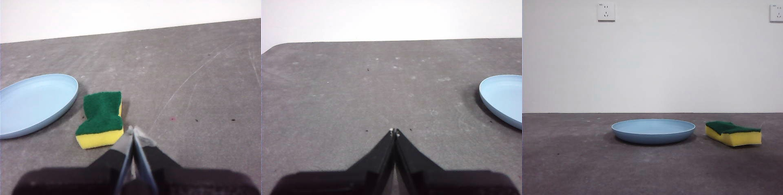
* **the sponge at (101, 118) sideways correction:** left: 4.8 centimeters
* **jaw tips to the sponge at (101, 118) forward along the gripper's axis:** 12.7 centimeters
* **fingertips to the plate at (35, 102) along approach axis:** 24.4 centimeters
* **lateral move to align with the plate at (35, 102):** left: 20.8 centimeters
